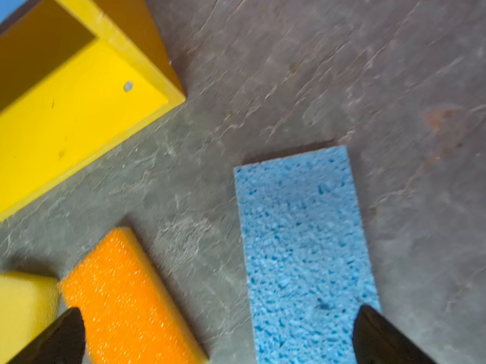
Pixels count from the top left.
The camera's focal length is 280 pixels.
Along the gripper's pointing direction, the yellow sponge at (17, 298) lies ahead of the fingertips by 10.1 centimetres.
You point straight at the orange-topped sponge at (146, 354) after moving 4.9 centimetres left and 11.0 centimetres down.
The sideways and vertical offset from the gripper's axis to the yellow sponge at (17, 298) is 16.8 centimetres left and 10.9 centimetres down.
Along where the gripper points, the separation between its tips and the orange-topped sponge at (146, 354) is 5.8 centimetres.
